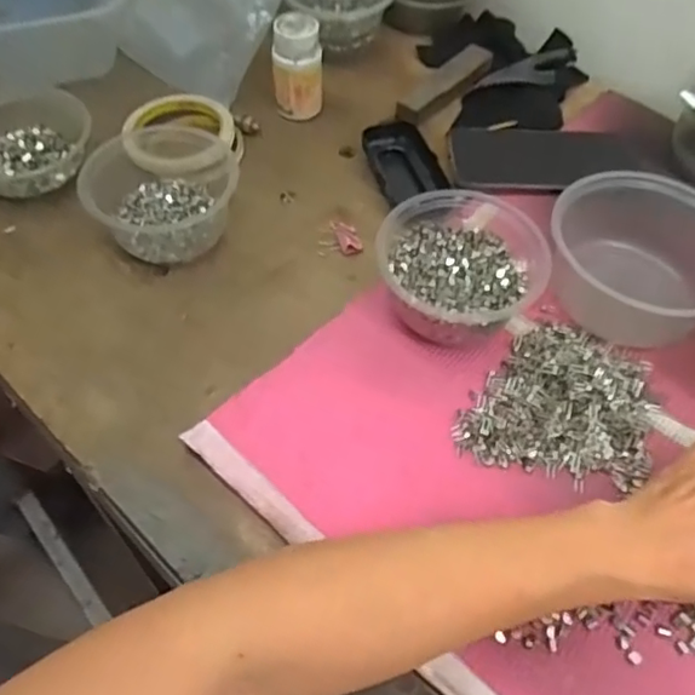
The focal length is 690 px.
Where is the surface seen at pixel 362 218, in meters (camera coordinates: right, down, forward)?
(0.013, -0.108, 0.574)

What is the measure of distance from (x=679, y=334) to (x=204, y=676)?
15.43 inches

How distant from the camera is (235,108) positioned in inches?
24.95

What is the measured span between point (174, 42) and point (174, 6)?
0.106 ft

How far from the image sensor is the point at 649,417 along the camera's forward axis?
0.461m

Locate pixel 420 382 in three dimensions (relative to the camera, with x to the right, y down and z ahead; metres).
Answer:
(0.050, 0.024, 0.470)

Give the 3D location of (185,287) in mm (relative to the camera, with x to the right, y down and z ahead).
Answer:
(-126, -47, 533)

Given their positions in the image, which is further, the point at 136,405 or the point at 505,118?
the point at 505,118

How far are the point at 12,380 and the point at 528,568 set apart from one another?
36.3cm

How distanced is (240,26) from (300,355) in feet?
1.053

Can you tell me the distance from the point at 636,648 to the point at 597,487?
95mm

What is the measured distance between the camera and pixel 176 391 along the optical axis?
47.2 centimetres

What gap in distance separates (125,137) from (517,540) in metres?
0.469

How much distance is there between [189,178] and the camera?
0.568 m

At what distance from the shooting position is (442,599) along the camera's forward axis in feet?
1.008

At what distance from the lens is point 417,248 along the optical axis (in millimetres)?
495

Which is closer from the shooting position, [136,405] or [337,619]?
[337,619]

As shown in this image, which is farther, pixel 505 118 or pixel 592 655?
pixel 505 118

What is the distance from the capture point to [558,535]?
1.104 ft

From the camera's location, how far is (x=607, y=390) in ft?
1.500

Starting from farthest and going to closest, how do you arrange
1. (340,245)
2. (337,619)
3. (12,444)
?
(12,444), (340,245), (337,619)

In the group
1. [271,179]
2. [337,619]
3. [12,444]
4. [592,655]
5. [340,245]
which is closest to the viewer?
[337,619]

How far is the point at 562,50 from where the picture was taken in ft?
2.220
